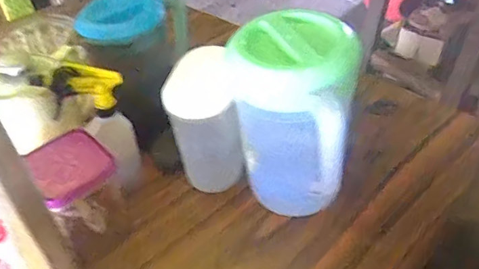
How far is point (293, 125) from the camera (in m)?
0.506
